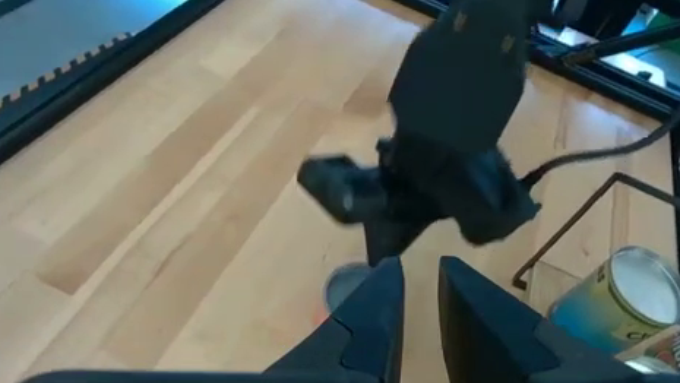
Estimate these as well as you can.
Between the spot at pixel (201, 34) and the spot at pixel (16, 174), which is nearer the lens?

spot at pixel (16, 174)

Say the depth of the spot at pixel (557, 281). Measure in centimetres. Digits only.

46.1

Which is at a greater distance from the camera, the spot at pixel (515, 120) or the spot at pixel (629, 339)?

spot at pixel (515, 120)

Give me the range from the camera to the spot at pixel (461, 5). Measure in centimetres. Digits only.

21.6

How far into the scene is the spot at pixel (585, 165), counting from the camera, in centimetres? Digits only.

64.8

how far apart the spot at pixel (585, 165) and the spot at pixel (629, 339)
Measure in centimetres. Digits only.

35.9

